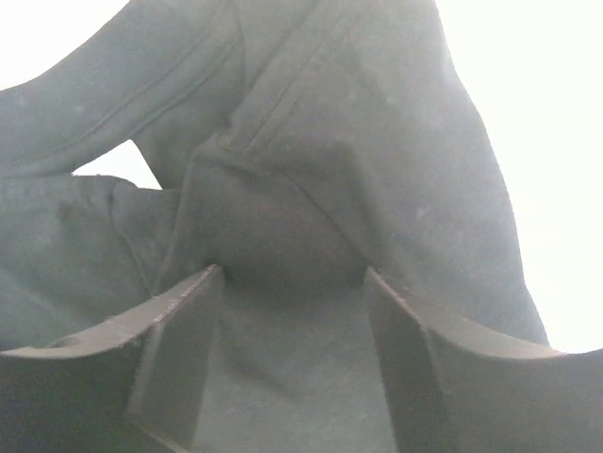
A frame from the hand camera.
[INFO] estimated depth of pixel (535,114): 13.8 centimeters
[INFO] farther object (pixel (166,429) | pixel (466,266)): pixel (466,266)
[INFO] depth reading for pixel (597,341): 17.8 centimeters
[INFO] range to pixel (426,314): 9.2 centimeters
